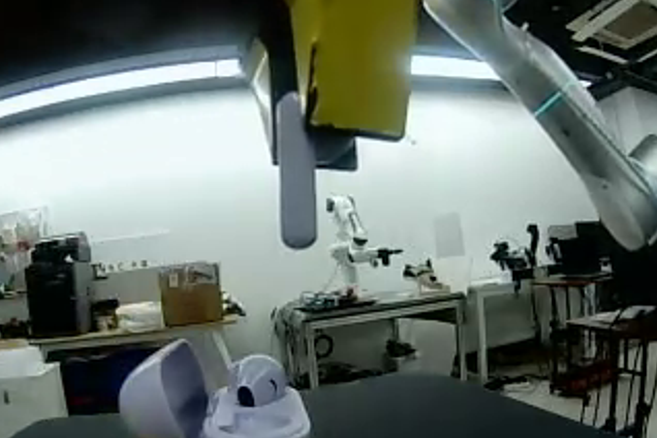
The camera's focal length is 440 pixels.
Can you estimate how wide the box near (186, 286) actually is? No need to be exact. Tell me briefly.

0.3 meters wide.

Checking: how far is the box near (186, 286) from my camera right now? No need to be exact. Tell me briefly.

The box near (186, 286) sits about 2.4 meters away.

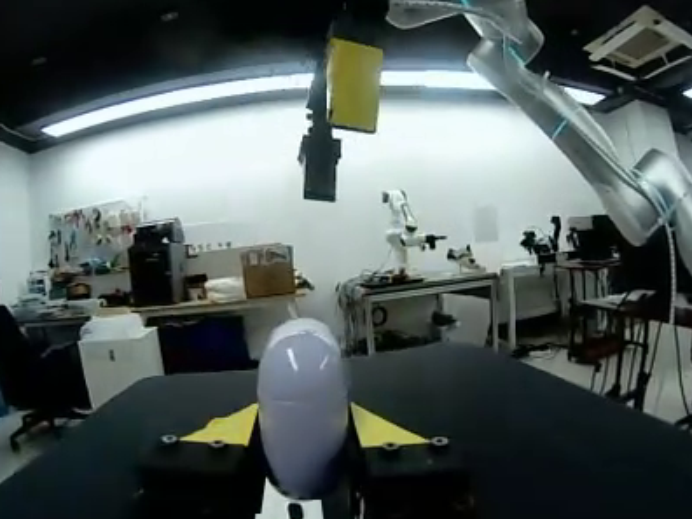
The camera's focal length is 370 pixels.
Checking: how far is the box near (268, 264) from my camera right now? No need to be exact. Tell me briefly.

The box near (268, 264) sits about 2.5 meters away.

